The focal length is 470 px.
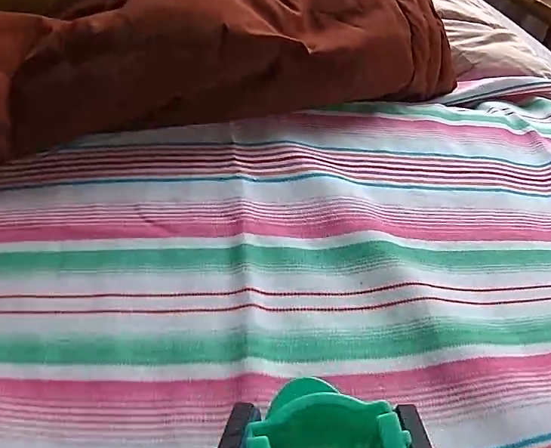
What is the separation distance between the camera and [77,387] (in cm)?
15.2

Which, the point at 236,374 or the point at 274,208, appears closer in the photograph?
the point at 236,374

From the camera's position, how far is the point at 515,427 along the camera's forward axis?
0.509ft

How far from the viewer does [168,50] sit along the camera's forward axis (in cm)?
23.9

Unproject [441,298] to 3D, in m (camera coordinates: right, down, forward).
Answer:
(0.075, 0.033, 0.198)

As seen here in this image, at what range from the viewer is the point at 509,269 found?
21.7 cm

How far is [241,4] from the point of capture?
0.871 ft

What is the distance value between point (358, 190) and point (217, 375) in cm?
12.7

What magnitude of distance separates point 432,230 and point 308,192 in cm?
6.7

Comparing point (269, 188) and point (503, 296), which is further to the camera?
point (269, 188)

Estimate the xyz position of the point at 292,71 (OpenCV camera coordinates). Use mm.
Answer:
(9, -93, 271)

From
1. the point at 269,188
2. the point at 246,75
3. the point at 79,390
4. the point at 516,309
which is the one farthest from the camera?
the point at 246,75

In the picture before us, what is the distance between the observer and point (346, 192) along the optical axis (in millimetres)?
239

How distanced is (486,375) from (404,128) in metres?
0.177

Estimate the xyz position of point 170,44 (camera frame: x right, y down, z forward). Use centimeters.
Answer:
(-5.9, -10.0, 23.8)

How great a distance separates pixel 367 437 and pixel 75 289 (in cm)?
13.7

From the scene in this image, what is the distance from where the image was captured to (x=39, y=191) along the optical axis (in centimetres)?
22.2

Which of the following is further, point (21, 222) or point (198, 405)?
point (21, 222)

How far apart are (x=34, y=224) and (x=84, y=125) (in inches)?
2.61

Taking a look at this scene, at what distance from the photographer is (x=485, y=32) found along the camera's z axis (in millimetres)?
423

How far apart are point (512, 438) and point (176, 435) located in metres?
0.129

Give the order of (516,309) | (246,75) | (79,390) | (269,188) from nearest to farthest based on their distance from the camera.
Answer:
(79,390) < (516,309) < (269,188) < (246,75)

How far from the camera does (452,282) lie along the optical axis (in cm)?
20.6
